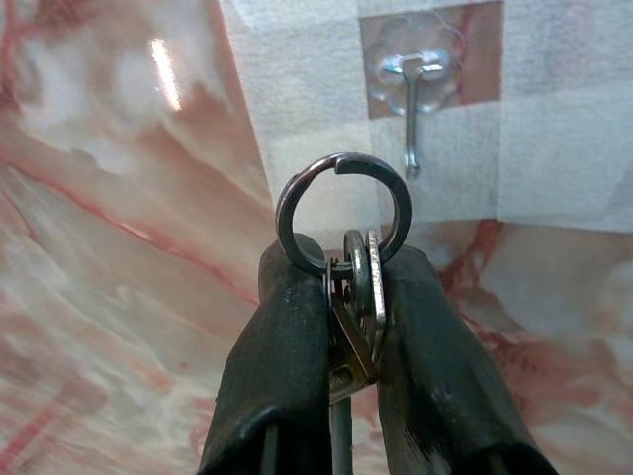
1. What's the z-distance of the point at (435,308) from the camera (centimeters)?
7.1
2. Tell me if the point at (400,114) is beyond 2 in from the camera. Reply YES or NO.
YES.
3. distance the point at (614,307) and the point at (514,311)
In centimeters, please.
2.7
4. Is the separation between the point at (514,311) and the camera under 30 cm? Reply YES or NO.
YES.
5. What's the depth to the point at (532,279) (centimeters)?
11.9
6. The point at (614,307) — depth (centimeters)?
11.7
